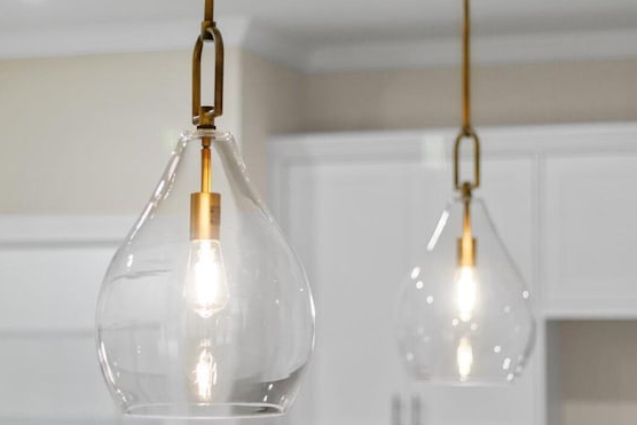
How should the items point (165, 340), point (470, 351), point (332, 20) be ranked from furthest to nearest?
1. point (332, 20)
2. point (470, 351)
3. point (165, 340)

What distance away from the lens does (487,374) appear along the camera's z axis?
3.38 meters

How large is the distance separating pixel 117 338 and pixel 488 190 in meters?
3.81

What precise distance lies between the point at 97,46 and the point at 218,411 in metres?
3.96

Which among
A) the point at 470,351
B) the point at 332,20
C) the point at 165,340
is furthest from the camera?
the point at 332,20

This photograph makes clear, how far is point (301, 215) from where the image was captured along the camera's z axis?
19.2ft

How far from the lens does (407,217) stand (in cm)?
571

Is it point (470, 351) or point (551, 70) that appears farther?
point (551, 70)

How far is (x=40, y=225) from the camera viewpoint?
5.75 metres

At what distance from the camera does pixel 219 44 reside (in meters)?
2.05

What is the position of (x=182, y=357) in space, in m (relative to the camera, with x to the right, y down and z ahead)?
(-0.14, 0.15, 1.84)

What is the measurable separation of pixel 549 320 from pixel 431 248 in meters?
2.18

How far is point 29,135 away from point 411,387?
147 centimetres

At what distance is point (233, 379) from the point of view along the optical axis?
1.86 m

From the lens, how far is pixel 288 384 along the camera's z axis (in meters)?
1.91

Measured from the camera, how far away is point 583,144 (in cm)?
551

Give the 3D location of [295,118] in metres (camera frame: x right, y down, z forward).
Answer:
(-0.08, -0.32, 6.24)

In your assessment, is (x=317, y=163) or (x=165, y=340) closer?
(x=165, y=340)

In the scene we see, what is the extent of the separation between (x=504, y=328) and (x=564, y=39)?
8.86 ft

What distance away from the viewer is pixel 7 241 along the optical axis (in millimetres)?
5799

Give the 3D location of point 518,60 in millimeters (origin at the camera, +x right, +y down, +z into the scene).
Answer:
(667, -508, 6025)

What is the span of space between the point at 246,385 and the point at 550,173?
3770 millimetres

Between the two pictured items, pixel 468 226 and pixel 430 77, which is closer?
pixel 468 226
